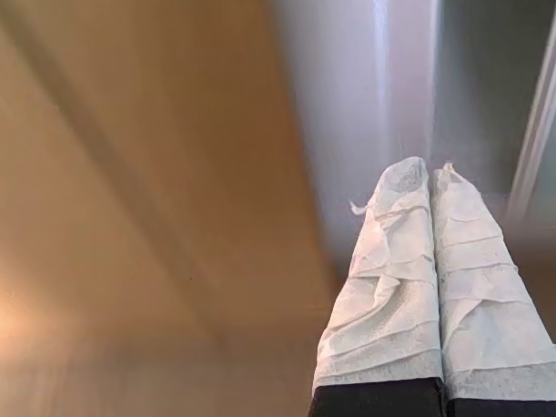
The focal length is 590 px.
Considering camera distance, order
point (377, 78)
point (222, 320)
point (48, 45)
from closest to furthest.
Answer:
point (48, 45) < point (377, 78) < point (222, 320)

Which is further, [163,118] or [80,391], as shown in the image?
[80,391]

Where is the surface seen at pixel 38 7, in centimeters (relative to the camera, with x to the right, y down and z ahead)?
(-14.0, -12.0, 37.9)

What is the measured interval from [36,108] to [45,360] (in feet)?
1.73

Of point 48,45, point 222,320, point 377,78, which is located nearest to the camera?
point 48,45

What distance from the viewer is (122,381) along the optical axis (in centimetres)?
84.5

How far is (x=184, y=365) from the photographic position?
836mm

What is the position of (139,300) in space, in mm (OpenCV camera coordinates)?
(-159, 107, 730)

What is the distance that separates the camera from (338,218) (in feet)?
2.56

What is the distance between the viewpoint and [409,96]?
60.4 centimetres

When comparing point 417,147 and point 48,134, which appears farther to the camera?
point 417,147

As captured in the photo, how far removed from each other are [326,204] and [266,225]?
0.19 metres

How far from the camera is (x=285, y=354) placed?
0.82 m

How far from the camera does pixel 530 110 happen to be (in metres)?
0.65

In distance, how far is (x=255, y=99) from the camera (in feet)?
1.42

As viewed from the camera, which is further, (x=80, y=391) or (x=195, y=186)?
(x=80, y=391)

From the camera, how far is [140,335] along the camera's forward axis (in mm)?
822

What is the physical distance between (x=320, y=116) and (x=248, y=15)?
25.5 centimetres

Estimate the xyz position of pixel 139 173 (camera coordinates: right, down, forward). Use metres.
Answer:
(-0.112, -0.029, 0.516)

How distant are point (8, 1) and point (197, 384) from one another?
1.882 feet

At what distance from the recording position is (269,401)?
0.79m

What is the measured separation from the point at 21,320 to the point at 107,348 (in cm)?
12.4

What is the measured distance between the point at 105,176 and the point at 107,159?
0.074ft
